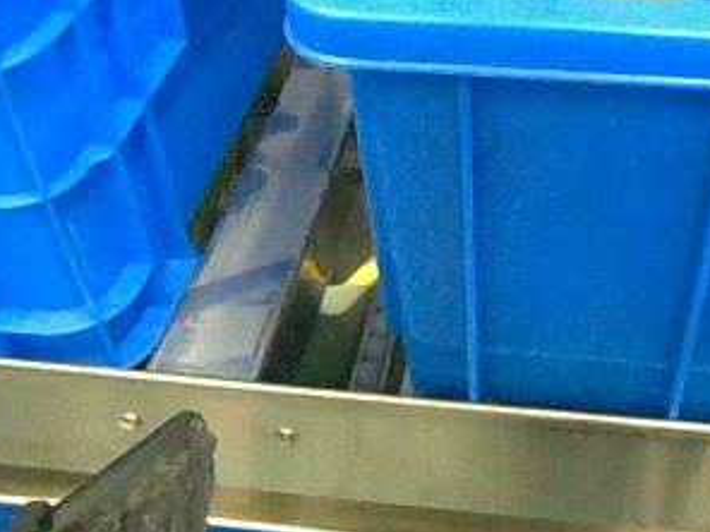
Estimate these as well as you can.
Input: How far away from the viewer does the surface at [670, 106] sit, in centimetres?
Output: about 21.1 cm
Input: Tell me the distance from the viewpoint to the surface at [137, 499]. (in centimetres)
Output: about 8.8 cm
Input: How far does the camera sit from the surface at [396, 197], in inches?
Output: about 10.1 in
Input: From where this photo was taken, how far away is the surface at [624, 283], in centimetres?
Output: about 26.1 cm
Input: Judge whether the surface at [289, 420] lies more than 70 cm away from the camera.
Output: no
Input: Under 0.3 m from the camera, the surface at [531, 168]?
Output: yes
